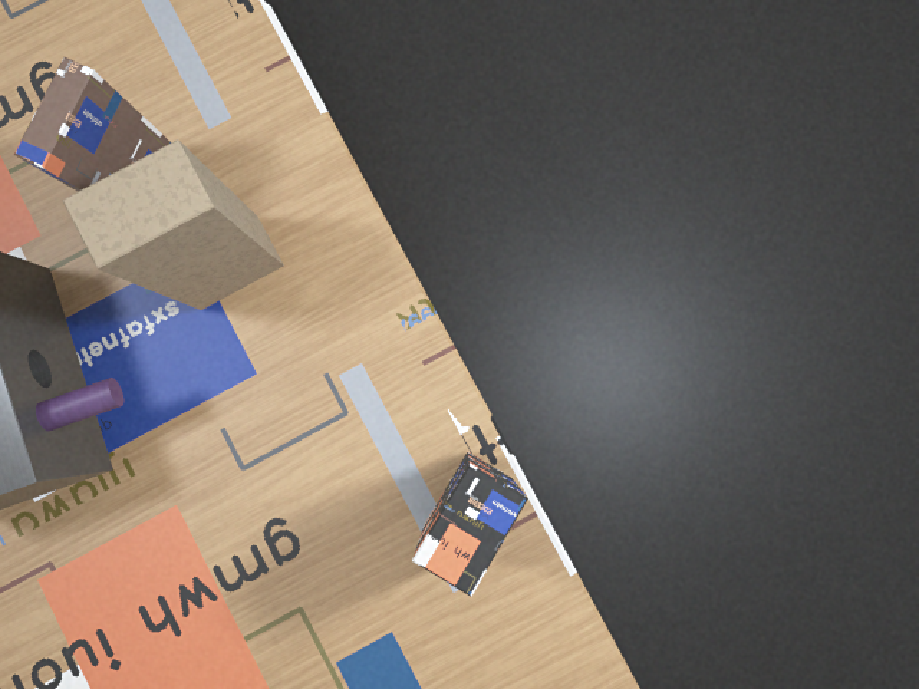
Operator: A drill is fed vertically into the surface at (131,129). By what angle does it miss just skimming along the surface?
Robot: 0°.
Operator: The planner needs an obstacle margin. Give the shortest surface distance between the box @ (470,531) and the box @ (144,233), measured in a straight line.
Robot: 14.7 centimetres.
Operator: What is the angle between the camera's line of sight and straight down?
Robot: 5°.
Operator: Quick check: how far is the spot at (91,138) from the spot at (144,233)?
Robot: 7.6 centimetres.
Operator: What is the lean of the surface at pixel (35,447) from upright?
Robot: 0°.
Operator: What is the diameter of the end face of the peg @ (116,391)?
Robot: 1.5 centimetres.
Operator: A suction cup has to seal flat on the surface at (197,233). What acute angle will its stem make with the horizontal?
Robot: 0°.
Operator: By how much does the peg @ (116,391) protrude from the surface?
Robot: 3.7 centimetres.
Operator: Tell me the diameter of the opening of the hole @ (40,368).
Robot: 2.0 centimetres.
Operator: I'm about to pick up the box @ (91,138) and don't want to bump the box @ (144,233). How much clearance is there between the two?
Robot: 2.4 centimetres.
